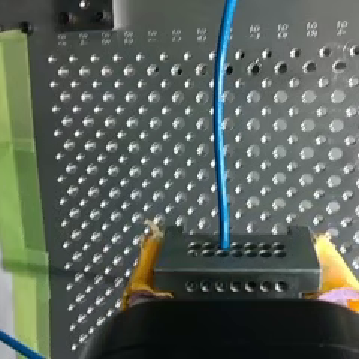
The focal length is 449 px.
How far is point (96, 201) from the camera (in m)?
0.39
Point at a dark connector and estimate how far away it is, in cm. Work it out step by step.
Position in the image: (235, 272)
Edges: (156, 262), (317, 262)
Size in pixels = 317 − 156 = 161 px
Actual size ≈ 4.3 cm
Depth = focal length × actual size ÷ size in pixels = 449 × 4.3 ÷ 161 = 12.0 cm
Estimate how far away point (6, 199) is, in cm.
41.4
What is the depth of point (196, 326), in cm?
8.2
